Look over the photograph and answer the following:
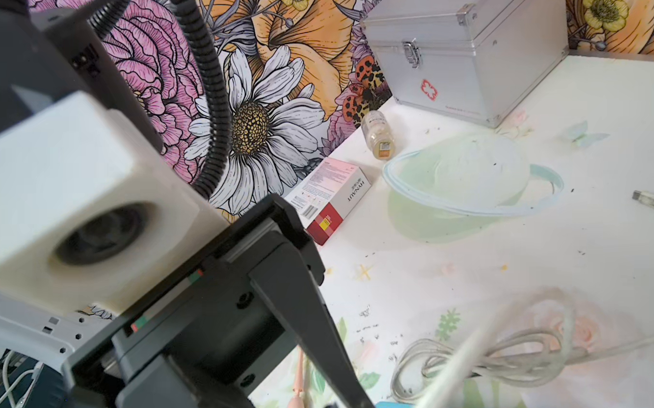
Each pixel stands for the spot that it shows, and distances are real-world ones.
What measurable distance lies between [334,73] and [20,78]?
0.700 meters

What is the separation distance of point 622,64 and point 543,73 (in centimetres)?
9.1

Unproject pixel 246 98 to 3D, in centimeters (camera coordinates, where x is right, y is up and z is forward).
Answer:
(-15.7, 19.2, 67.5)

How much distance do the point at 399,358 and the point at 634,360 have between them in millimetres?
201

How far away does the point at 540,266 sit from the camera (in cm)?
31.7

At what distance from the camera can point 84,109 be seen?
0.066 metres

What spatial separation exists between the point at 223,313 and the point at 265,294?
0.020 m

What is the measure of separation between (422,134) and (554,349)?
381mm

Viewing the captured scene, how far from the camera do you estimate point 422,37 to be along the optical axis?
484mm

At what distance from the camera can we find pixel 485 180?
1.401ft

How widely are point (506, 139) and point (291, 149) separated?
1.466 feet

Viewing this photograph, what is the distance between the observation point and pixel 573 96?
1.406ft

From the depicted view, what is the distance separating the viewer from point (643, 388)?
8.64 inches

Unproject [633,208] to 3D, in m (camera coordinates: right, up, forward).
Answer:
(0.304, -0.004, 0.301)

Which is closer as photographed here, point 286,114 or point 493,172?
point 493,172

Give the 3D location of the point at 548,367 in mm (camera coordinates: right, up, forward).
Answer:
(192, -131, 256)

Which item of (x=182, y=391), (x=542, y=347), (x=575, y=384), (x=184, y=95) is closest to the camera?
(x=182, y=391)

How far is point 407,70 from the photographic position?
56.9 centimetres

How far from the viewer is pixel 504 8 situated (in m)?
0.416

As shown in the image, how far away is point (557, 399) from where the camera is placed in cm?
24.5

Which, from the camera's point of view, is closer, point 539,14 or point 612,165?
point 612,165

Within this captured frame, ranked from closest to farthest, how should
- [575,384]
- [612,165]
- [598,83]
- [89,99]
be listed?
[89,99]
[575,384]
[612,165]
[598,83]

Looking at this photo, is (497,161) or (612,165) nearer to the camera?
(612,165)
